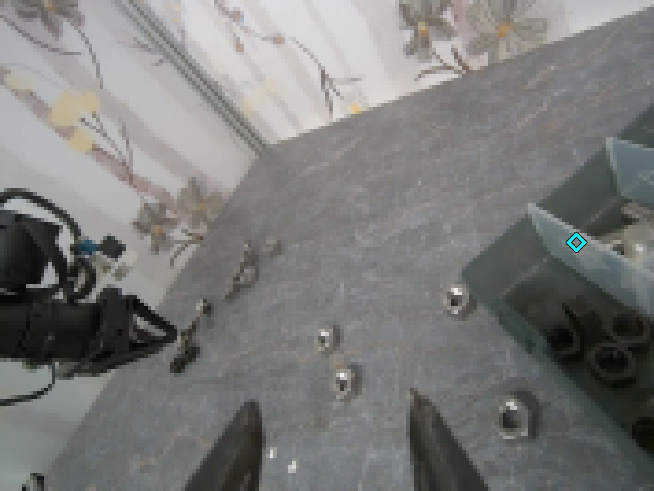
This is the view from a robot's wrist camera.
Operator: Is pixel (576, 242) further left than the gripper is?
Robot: Nope
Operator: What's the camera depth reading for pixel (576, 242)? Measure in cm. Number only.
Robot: 21.4
